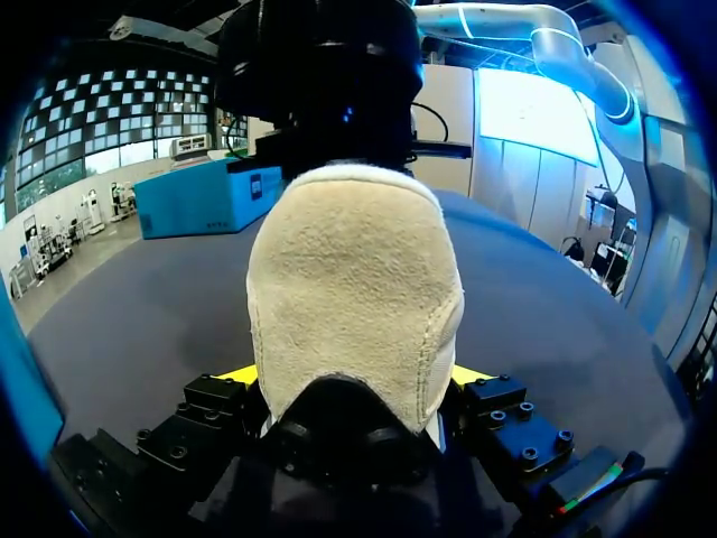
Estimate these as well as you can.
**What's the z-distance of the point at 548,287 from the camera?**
236mm

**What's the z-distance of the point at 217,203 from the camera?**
367mm

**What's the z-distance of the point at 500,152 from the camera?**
1585mm

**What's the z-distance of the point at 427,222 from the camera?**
67mm

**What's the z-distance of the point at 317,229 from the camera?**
65mm

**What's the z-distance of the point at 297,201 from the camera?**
66mm

